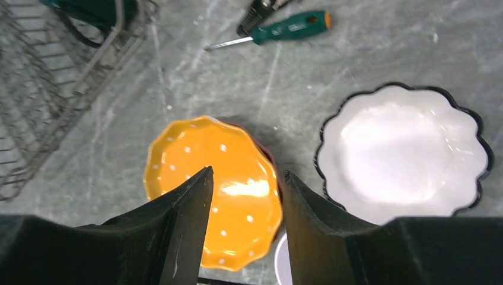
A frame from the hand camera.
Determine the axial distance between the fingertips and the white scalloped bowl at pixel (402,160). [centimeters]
Close to 7.7 cm.
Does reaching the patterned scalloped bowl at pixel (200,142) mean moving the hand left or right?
Should be left.
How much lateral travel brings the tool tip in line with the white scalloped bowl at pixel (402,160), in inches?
6.2 in right or so.
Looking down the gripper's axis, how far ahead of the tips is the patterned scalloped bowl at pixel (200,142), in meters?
Roughly 0.124 m ahead of the tips.
